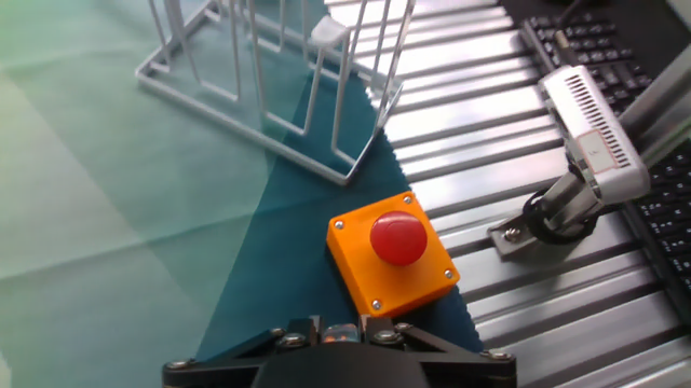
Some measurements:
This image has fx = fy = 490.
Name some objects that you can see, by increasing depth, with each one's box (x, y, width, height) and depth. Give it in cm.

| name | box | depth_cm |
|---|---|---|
| white wire rack | [135, 0, 280, 185] | 31.6 |
| orange emergency stop button | [370, 211, 58, 55] | 33.2 |
| black keyboard | [626, 140, 65, 187] | 44.2 |
| black keyboard | [520, 13, 132, 102] | 54.8 |

